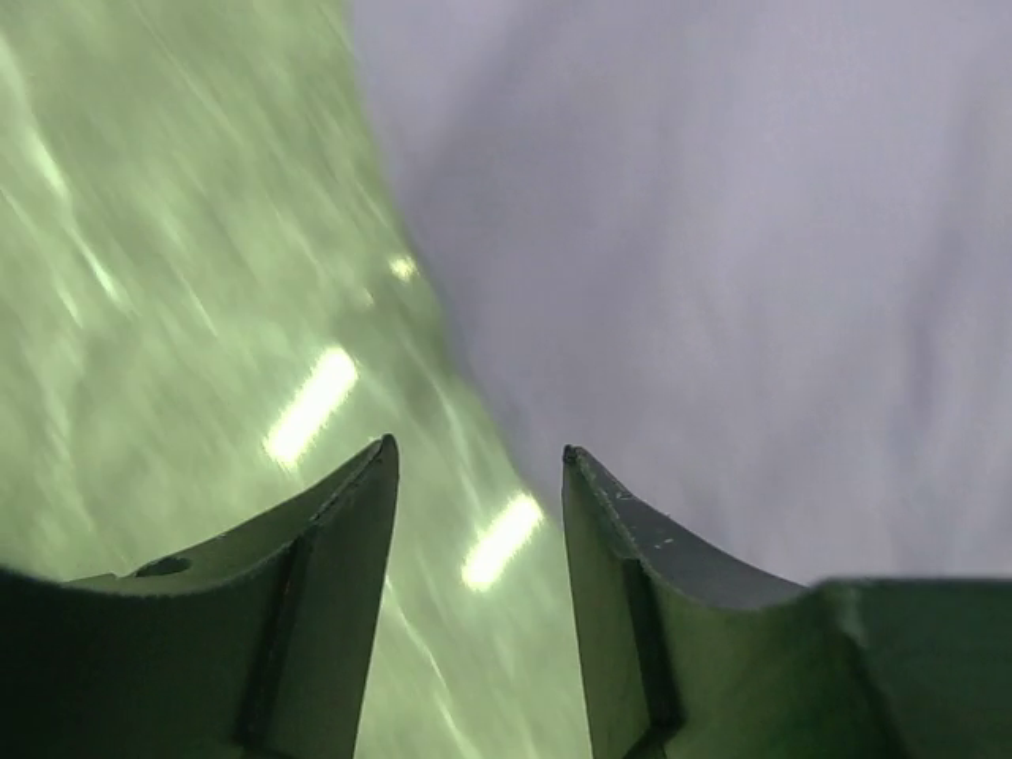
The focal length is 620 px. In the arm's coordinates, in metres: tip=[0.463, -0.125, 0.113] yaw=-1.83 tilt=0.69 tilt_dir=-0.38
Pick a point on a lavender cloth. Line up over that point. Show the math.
Lavender cloth: pixel (712, 228)
Where the gripper would land: (466, 381)
Error right in the image ≈ 0.096 m
Error up in the image ≈ 0.061 m
Image right, in the arm's axes = (cos(yaw), sin(yaw)) = (cos(-1.83), sin(-1.83)) = (-0.256, -0.967)
Image up, in the arm's axes = (-sin(yaw), cos(yaw)) = (0.967, -0.256)
Move = error right * image right + error up * image up = 0.096 * (-0.256, -0.967) + 0.061 * (0.967, -0.256) = (0.034, -0.108) m
Goal = tip + move = (0.463, -0.125) + (0.034, -0.108) = (0.497, -0.233) m
Length of the move = sqrt(0.034^2 + (-0.108)^2) = 0.113 m
Lined up to begin with (within 0.02 m)? 0.113 >= 0.02, so no
